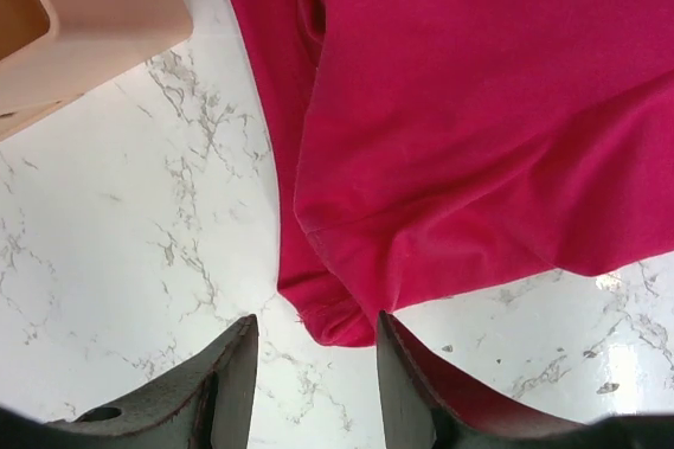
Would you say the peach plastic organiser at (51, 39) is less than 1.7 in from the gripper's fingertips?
No

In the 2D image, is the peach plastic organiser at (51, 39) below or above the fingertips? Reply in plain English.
In the 2D image, the peach plastic organiser at (51, 39) is above the fingertips.

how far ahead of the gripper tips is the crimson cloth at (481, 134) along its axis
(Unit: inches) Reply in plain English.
For the fingertips to be even with the crimson cloth, the arm must advance 3 in.

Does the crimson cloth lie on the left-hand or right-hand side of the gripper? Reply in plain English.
The side of the gripper that the crimson cloth is on is the right.

